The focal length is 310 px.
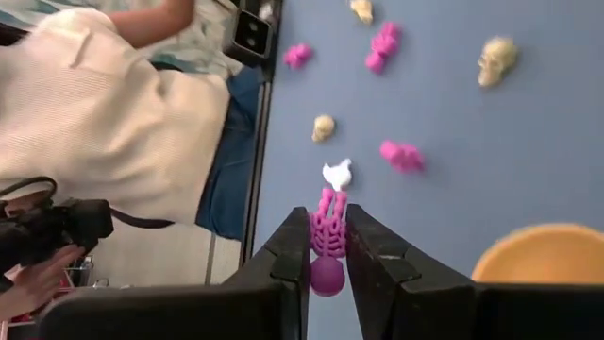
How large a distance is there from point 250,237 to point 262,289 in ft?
0.964

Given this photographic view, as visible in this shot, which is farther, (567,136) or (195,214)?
(195,214)

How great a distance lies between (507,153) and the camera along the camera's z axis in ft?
0.517

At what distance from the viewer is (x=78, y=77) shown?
0.478 metres

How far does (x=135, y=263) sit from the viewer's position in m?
1.932

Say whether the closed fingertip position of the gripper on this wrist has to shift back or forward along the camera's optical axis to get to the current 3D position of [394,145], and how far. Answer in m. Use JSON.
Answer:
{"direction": "forward", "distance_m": 0.064}

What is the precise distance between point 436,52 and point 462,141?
0.064m

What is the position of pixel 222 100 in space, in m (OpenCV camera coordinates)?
(-0.153, -0.137, 0.604)

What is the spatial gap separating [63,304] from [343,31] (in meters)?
0.280

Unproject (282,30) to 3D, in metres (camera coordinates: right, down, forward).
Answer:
(-0.020, -0.158, 0.347)

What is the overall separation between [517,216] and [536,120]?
49 mm

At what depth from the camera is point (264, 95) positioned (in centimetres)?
34.9

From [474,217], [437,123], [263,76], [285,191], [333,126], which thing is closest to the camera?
[474,217]

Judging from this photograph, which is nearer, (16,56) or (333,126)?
(333,126)

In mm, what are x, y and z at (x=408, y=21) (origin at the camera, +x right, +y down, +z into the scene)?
(78, -107, 219)

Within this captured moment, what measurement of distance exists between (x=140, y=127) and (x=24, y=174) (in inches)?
6.90

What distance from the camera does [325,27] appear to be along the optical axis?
0.290m

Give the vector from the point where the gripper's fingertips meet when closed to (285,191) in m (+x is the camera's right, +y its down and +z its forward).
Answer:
(-0.024, 0.001, 0.181)

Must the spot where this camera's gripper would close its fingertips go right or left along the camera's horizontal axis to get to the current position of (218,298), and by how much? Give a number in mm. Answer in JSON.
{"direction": "left", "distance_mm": 20}

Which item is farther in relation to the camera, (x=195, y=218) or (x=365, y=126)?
(x=195, y=218)

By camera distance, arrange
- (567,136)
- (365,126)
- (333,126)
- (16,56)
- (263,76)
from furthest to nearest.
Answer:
(16,56)
(263,76)
(333,126)
(365,126)
(567,136)

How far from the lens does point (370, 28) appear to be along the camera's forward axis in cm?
24.6

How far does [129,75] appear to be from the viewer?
523 mm

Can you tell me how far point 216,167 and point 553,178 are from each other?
551 millimetres

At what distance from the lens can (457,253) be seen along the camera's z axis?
6.57 inches

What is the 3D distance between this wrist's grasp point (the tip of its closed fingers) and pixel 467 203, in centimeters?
10.0

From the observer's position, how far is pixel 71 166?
1.596 ft
